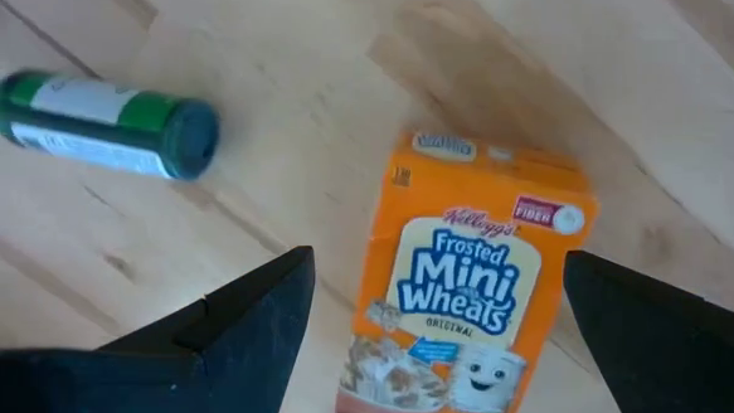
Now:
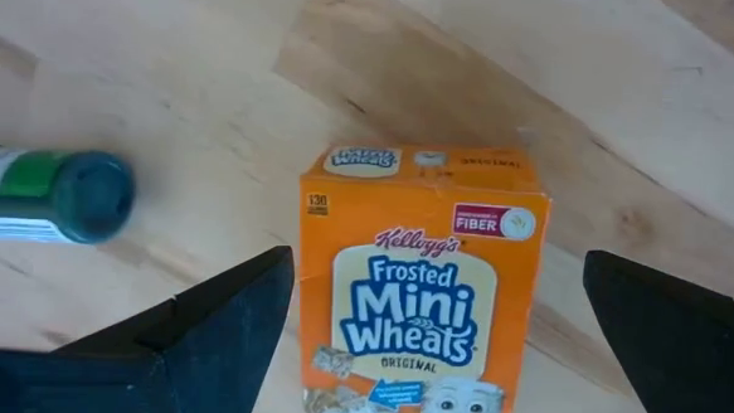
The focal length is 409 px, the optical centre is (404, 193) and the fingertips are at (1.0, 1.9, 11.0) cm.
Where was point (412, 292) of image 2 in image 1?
[465, 265]
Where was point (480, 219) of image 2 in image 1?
[537, 211]
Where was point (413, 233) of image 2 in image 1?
[477, 214]
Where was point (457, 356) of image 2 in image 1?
[493, 326]
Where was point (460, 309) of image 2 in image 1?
[504, 285]
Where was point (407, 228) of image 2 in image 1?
[473, 209]
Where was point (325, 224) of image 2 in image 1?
[404, 194]
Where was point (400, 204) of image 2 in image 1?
[471, 187]
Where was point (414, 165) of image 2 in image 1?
[488, 157]
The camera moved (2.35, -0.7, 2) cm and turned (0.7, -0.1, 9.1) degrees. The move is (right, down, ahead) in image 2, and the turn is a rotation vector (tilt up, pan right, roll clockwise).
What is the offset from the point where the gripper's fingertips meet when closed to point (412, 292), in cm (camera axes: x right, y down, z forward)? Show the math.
Same point in image 1: (465, 265)
Lens distortion: small
With the camera's turn undone = (465, 265) rotated by (-0.7, 0.1, -9.1) degrees = (477, 260)
Shift in x = 477 − 412 = 65 px
Pixels from centre = 477 − 404 = 73 px
Depth = (focal length × move right − pixels from centre × move ahead) / shift = (409 × 2.35 − 73 × 2) / 65 = (961.15 − 146) / 65 = 815.15 / 65 = 12.5 cm
Right of the camera = (x − centre x) × depth / focal length = (412 − 404) × 12.5 / 409 = 0.2 cm
Down from the camera = (y − centre y) × depth / focal length = (292 − 193) × 12.5 / 409 = 3.0 cm
Offset = (right, down, depth) − fingertips = (0.2, 3.0, 12.5) − (1.0, 1.9, 11.0) = (-0.8, 1.1, 1.5) cm
Would closing now pinch that exact spot? maybe
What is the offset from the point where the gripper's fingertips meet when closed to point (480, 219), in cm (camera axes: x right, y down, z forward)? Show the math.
Same point in image 1: (537, 211)
Lens distortion: small
With the camera's turn undone = (537, 211) rotated by (-0.7, 0.1, -9.1) degrees = (539, 195)
Shift in x = 539 − 480 = 59 px
Pixels from centre = 539 − 404 = 135 px
Depth = (focal length × move right − pixels from centre × move ahead) / shift = (409 × 2.35 − 135 × 2) / 59 = (961.15 − 270) / 59 = 691.15 / 59 = 11.7 cm
Right of the camera = (x − centre x) × depth / focal length = (480 − 404) × 11.7 / 409 = 2.2 cm
Down from the camera = (y − centre y) × depth / focal length = (219 − 193) × 11.7 / 409 = 0.7 cm
Offset = (right, down, depth) − fingertips = (2.2, 0.7, 11.7) − (1.0, 1.9, 11.0) = (1.2, -1.2, 0.7) cm
Would closing now pinch that exact spot? maybe
